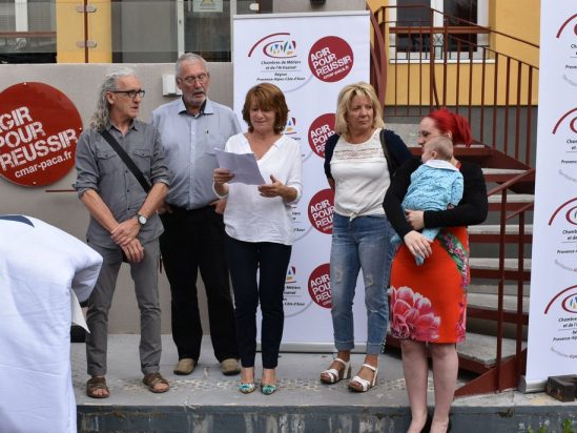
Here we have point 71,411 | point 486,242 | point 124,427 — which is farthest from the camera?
point 486,242

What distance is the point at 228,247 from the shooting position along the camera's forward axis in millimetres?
4413

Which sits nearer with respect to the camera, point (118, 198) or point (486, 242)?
point (118, 198)

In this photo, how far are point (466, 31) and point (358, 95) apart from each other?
4.58m

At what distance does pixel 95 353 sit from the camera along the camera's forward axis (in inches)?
174

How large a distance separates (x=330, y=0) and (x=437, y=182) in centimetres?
250

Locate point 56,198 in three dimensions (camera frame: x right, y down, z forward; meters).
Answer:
(-1.66, -0.13, 5.84)

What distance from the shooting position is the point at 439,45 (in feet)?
27.9

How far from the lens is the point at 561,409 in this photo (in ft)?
13.7

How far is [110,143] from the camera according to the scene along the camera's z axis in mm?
4336

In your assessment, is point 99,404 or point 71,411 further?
point 99,404

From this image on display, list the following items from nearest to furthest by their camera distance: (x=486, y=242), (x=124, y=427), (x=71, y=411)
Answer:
(x=71, y=411)
(x=124, y=427)
(x=486, y=242)

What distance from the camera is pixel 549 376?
14.3 feet

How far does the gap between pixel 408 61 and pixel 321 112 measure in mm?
3085

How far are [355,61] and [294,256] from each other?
1.30 m

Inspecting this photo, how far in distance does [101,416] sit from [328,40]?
2615 millimetres

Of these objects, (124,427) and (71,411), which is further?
(124,427)

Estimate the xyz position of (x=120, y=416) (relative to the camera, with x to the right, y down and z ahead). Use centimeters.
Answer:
(-87, 104, 423)

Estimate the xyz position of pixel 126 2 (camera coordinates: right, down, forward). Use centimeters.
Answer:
(-119, -158, 603)

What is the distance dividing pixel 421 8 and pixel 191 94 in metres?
4.64

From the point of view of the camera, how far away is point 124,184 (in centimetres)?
434

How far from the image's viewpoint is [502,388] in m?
4.39

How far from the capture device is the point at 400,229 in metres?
3.77
